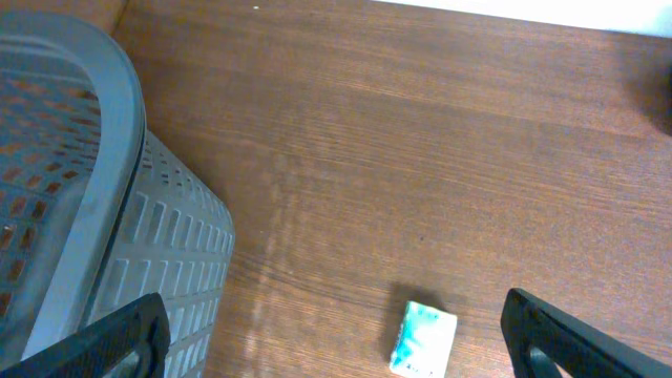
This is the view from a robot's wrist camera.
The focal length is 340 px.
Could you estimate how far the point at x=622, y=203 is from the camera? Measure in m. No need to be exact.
around 0.39 m
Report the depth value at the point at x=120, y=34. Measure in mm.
around 524 mm
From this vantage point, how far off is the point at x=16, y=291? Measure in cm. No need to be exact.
around 37 cm
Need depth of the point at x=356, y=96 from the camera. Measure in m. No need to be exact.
around 0.46 m
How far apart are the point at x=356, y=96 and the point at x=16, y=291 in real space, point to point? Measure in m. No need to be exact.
around 0.46 m
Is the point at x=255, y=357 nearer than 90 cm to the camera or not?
yes
